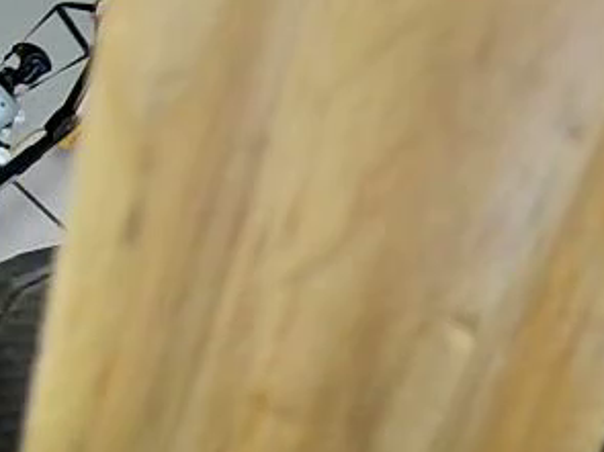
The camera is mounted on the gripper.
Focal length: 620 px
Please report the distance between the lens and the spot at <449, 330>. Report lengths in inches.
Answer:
1.9 in.
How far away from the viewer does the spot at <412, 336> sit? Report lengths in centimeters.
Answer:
4.8 cm.
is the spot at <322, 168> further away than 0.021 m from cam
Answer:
Yes.
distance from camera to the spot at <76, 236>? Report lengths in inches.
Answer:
1.9 in.
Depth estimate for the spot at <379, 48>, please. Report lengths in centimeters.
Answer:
4.0 cm.
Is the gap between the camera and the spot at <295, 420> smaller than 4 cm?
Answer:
No.
